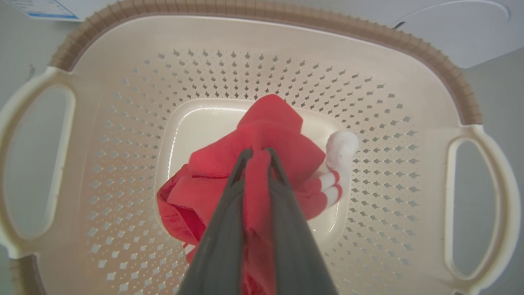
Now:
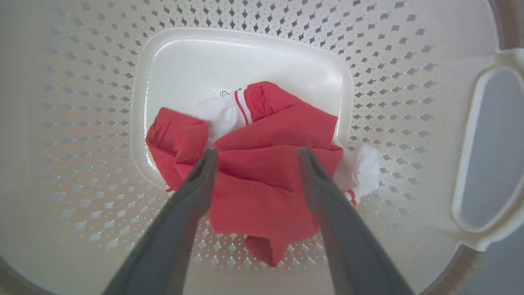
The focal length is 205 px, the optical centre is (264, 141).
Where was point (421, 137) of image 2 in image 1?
[412, 192]
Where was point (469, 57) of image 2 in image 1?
[440, 128]
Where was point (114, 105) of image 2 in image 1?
[145, 163]
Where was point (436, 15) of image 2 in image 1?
[410, 95]
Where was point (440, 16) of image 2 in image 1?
[413, 96]
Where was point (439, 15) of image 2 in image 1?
[412, 95]
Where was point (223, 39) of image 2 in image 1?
[238, 106]
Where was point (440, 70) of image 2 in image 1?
[420, 136]
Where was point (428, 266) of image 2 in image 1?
out of view
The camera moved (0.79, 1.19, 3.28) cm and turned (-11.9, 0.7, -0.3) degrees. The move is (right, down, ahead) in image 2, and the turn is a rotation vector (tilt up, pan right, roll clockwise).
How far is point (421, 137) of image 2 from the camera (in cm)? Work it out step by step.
In image 1: (412, 192)
Lens distortion: small
Without the rotation = (412, 192) rotated by (11.9, -0.7, 0.3) degrees = (404, 149)
Parallax in x = 404 - 421 = -17 px
Pixels from centre = 404 - 264 = 140 px
Depth = (focal length * move right - pixels from centre * move ahead) / parallax = (205 * 0.79 - 140 * 3.28) / (-17) = (161.95 - 459.2) / (-17) = -297.25 / (-17) = 17.5 cm
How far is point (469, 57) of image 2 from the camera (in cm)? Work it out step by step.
In image 1: (440, 128)
Lens distortion: too large to triangulate
Depth by eye ≈ 13.3 cm
